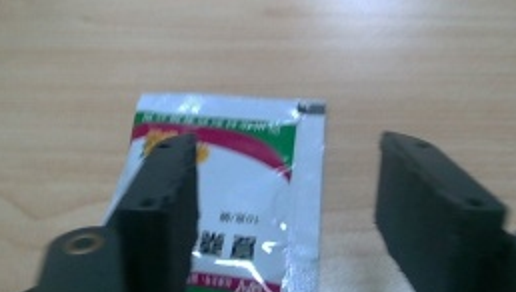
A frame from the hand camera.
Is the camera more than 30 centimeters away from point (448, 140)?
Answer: no
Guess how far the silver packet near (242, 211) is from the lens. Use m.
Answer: ~0.135 meters
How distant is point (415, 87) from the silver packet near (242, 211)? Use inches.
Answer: ~3.3 inches
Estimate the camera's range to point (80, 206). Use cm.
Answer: ~14.7 centimeters
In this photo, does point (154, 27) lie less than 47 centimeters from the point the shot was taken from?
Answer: yes
